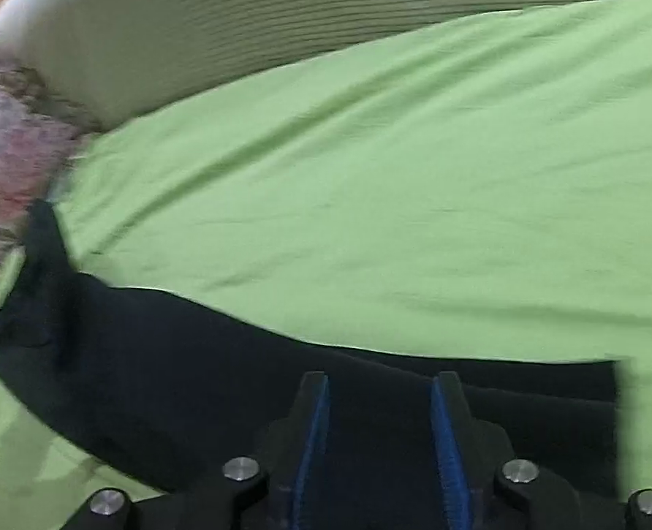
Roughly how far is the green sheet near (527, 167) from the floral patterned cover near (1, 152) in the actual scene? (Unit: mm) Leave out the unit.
833
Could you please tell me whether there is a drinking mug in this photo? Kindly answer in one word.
No
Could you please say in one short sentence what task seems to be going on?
The gripper seems to be handling or folding a dark piece of fabric on a bed.
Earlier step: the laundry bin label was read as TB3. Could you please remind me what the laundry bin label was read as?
It was TB3.
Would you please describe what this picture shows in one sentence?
A two-fingered gripper with blue inner pads is positioned over a dark piece of fabric lying on a light green sheet, with a patterned floral fabric at the left edge.
